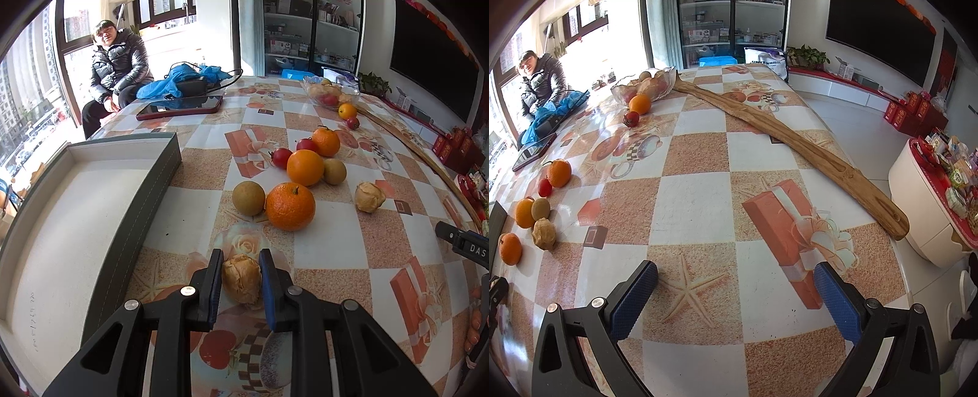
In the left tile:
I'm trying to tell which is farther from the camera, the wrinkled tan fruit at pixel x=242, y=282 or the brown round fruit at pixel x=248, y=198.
That would be the brown round fruit.
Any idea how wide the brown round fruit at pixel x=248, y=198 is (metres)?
It's about 0.026 m across.
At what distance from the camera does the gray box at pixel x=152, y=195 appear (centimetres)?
14.1 cm.
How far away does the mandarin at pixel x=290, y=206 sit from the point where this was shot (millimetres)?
It's 123 mm away.
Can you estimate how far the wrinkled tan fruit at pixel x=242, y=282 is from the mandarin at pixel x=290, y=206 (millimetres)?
Approximately 59 mm.
